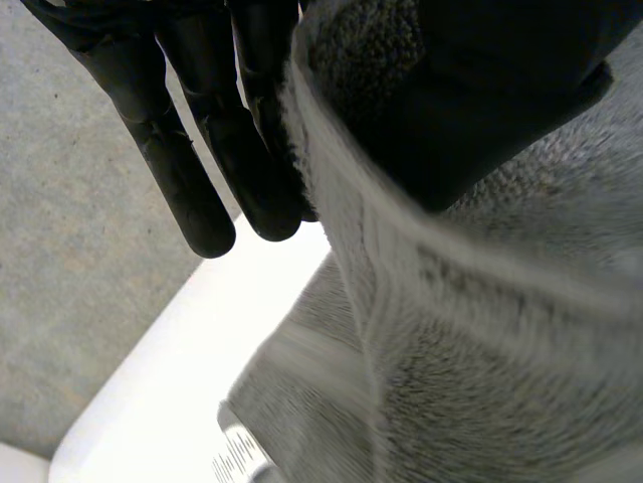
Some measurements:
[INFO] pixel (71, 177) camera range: 579 millimeters
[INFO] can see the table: yes
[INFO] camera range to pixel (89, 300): 604 millimeters
